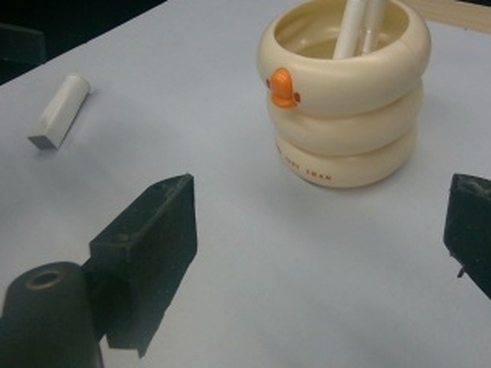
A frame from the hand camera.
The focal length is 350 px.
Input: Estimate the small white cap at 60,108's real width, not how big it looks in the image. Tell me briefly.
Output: Around 1.1 in across.
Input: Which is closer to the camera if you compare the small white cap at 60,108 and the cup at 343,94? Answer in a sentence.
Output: The cup is nearer.
